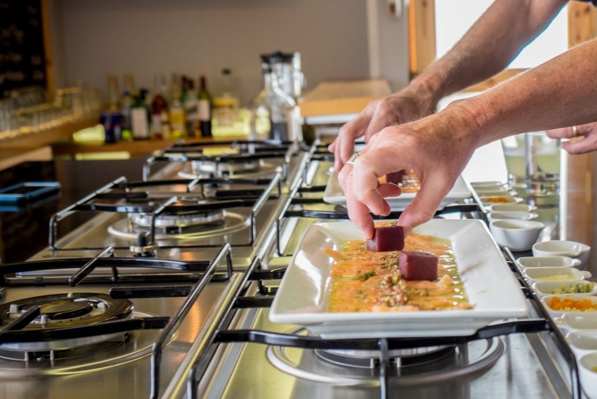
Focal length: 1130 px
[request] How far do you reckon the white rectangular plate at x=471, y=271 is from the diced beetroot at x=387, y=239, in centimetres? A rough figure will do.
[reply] I get 12 centimetres.
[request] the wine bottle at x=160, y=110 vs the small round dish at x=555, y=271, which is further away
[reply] the wine bottle
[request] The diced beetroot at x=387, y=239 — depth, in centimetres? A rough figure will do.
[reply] I'd estimate 134 centimetres.
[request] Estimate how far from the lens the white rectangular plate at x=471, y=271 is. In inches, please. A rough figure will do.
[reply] 50 inches or so.
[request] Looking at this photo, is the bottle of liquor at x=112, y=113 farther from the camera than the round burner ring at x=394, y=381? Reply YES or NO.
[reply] YES
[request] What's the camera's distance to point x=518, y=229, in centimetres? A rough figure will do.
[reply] Somewhere near 156 centimetres.
